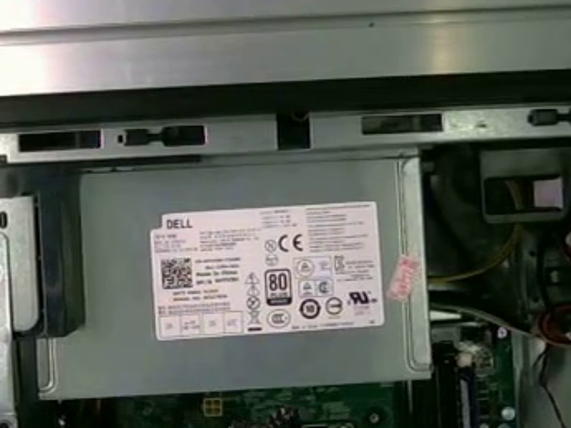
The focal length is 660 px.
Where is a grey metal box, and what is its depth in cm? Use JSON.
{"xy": [113, 357], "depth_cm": 22.1}
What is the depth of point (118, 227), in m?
0.222
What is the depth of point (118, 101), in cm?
21.1
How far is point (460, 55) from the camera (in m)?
0.385
